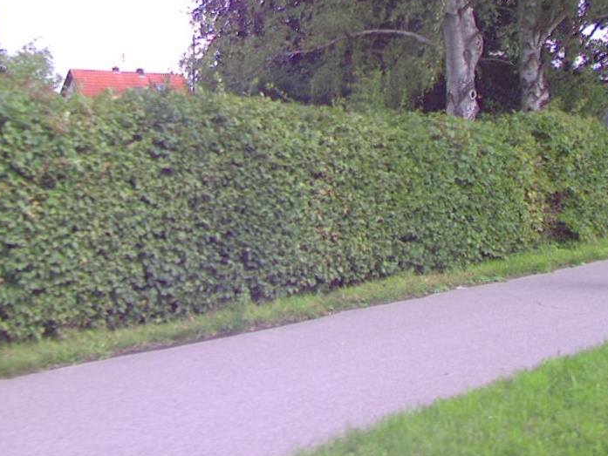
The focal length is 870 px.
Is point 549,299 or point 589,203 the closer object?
point 549,299

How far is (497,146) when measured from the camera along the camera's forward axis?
1365 centimetres

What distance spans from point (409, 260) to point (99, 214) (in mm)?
5384

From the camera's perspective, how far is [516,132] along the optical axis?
14.6m

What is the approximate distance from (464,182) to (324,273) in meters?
3.67

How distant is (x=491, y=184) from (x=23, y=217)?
812 centimetres

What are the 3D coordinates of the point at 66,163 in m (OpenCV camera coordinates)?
(-2.19, -0.56, 7.77)

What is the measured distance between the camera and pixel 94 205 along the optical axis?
26.2 feet

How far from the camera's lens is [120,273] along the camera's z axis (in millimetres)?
8289

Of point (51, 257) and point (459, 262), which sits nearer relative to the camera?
point (51, 257)

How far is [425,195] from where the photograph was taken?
12.4 m

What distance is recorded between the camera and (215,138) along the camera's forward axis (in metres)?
9.28

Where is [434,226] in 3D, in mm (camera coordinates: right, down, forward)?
(1763, -42, 12552)

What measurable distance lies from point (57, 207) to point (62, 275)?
0.60m

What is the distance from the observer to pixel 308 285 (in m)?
10.8

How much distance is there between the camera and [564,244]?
15.9m

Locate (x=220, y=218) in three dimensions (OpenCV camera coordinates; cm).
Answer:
(-91, -10, 930)

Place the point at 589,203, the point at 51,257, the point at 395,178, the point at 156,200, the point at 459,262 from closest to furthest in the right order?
the point at 51,257 < the point at 156,200 < the point at 395,178 < the point at 459,262 < the point at 589,203

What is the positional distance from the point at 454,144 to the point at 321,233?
3641mm

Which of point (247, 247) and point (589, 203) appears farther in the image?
point (589, 203)

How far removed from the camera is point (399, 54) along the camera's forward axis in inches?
807

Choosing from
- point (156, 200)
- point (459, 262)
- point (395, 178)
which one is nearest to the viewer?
point (156, 200)

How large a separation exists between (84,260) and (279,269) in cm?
263
